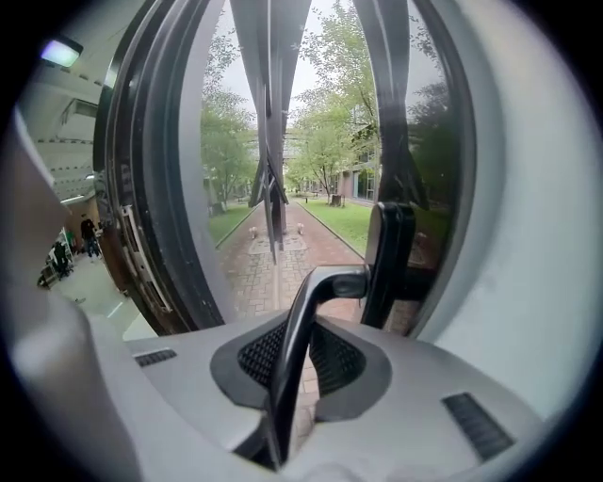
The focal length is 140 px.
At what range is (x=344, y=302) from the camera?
1.508 meters

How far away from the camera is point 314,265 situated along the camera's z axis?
2.220 m
